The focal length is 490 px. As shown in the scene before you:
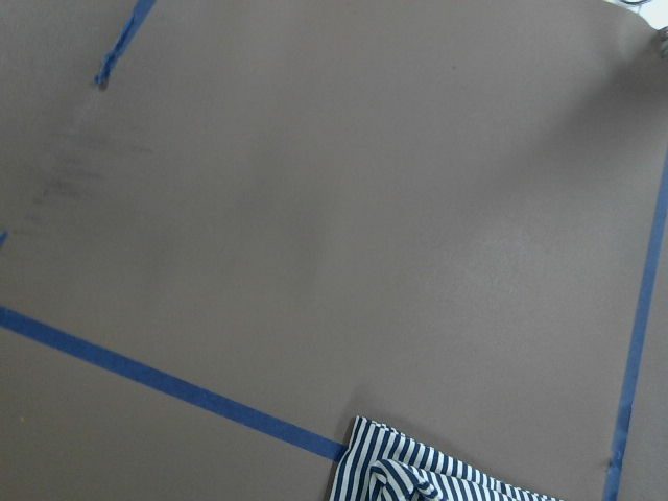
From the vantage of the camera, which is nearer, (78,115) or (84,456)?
(84,456)

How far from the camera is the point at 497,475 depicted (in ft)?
0.96

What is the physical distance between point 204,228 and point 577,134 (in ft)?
0.93

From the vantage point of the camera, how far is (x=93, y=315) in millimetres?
275

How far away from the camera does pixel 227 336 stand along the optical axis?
28.6 cm

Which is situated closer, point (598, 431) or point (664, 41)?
point (598, 431)

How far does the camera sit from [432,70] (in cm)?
35.7

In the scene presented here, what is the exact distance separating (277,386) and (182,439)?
0.06 m

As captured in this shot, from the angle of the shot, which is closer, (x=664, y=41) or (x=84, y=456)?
(x=84, y=456)

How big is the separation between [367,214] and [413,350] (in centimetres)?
9.2

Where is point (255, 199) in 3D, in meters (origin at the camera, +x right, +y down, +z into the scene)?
(-0.050, -0.034, 0.309)

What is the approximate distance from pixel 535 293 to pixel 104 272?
27.4 centimetres

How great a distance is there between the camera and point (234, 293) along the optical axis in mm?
292

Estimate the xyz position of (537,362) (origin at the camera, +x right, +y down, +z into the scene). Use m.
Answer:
(0.132, 0.071, 0.316)

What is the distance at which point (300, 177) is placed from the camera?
0.32 m

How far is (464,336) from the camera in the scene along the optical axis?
1.022ft

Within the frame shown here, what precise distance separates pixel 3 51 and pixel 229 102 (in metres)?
0.14

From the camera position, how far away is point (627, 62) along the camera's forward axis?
0.39 metres

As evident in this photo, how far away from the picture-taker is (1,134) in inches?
11.38

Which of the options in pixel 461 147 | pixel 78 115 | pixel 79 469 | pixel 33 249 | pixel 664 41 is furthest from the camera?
pixel 664 41

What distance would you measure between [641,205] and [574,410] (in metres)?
0.16

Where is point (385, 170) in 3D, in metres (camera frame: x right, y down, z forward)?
(0.035, -0.056, 0.331)

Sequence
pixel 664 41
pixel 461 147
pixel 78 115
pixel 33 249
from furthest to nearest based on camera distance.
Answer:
1. pixel 664 41
2. pixel 461 147
3. pixel 78 115
4. pixel 33 249
